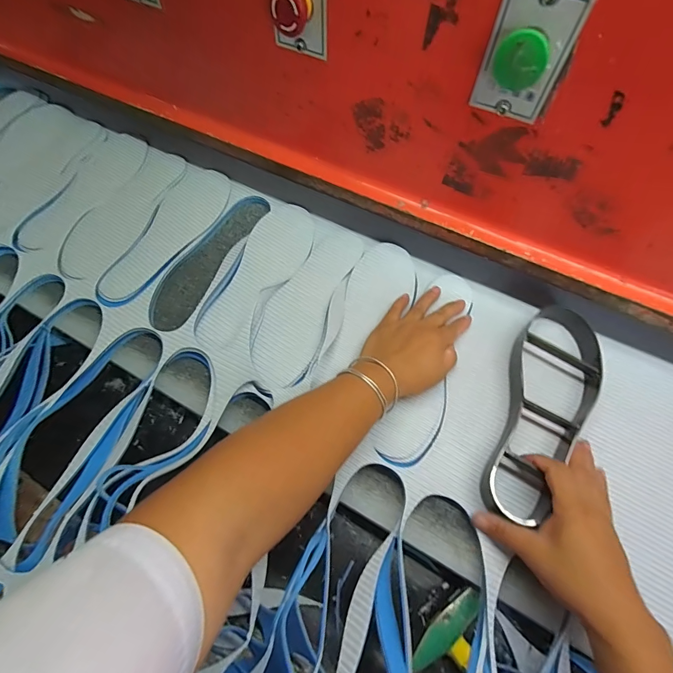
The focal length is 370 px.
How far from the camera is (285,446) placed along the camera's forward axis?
282 millimetres

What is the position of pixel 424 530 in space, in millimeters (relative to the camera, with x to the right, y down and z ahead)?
(89, 194, 366)

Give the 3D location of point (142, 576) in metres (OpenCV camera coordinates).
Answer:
(-0.096, 0.119, 0.181)

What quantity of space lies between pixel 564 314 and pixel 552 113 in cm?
23.5

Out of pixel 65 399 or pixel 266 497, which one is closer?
pixel 266 497

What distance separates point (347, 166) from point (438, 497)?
15.59 inches

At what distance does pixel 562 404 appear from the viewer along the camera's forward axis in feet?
1.380

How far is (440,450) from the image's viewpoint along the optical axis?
0.391 metres

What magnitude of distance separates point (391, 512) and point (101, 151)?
66.7 centimetres

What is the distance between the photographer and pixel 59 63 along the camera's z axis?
1.839ft

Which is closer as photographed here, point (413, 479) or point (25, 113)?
point (413, 479)

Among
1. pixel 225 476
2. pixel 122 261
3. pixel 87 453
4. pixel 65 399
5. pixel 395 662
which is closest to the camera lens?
pixel 225 476

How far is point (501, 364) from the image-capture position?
43.9cm

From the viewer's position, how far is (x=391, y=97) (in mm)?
370

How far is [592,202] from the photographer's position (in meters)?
0.355

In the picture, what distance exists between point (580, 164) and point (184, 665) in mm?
464

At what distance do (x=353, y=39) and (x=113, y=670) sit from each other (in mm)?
472

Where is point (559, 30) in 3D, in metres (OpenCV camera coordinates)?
(0.164, -0.225, 0.269)

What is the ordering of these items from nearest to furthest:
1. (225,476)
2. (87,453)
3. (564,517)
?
(225,476) → (564,517) → (87,453)

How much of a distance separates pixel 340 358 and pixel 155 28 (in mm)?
487

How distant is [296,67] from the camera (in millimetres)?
395

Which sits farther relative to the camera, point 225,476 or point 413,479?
point 413,479

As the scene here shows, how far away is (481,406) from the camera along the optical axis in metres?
0.416
